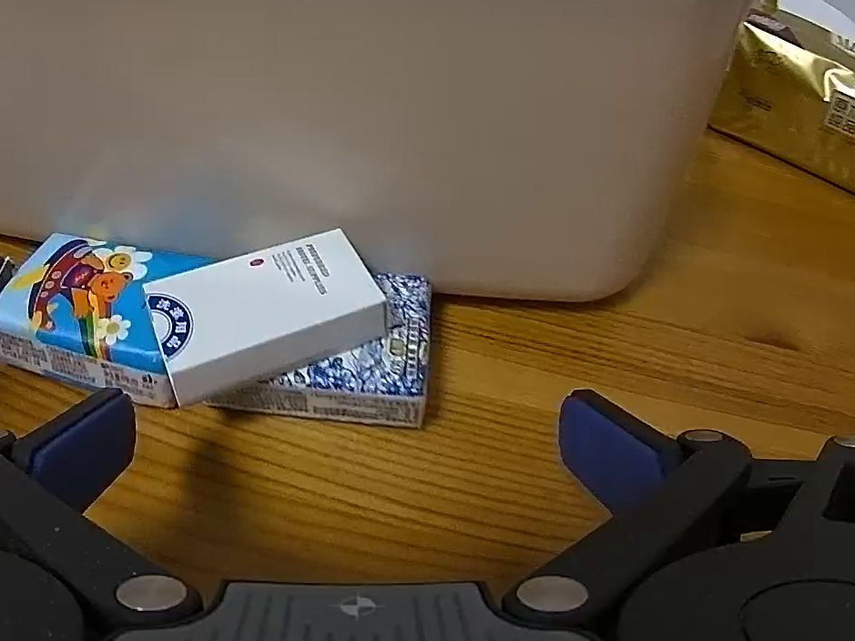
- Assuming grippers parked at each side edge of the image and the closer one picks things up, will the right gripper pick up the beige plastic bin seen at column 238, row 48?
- no
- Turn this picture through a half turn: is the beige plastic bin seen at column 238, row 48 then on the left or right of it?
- right
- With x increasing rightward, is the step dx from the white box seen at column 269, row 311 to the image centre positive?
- yes
